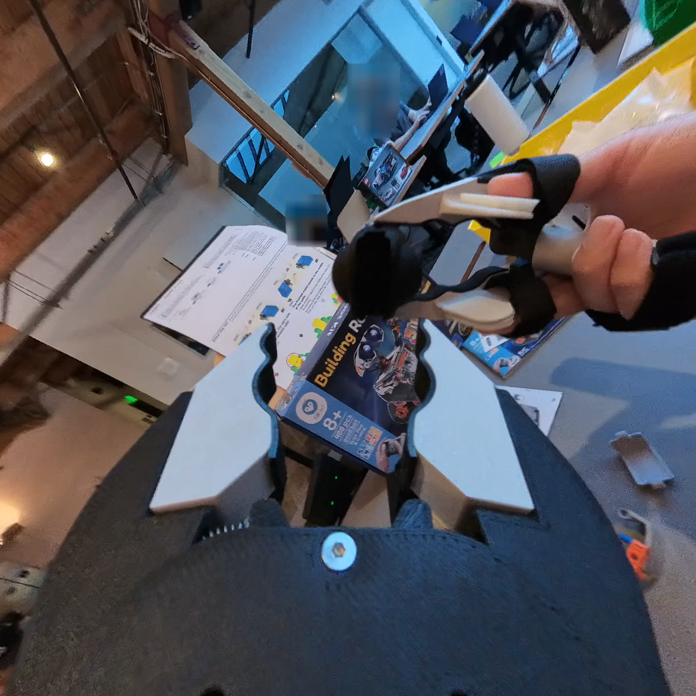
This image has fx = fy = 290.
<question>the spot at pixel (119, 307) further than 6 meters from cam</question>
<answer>No</answer>
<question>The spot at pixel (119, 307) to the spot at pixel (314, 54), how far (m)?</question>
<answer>Estimated: 4.63 meters.</answer>
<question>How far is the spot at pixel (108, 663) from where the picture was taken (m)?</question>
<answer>It's about 0.04 meters away.</answer>
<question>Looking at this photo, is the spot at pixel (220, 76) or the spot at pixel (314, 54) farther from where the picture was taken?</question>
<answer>The spot at pixel (314, 54).</answer>
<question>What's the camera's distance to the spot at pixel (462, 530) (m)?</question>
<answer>0.06 meters or so.</answer>
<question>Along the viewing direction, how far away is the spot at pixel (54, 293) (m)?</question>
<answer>Roughly 3.38 meters.</answer>
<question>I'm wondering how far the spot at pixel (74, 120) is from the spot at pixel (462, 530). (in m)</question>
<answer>That's roughly 4.67 meters.</answer>
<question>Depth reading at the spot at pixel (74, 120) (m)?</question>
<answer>Depth: 2.96 meters.</answer>
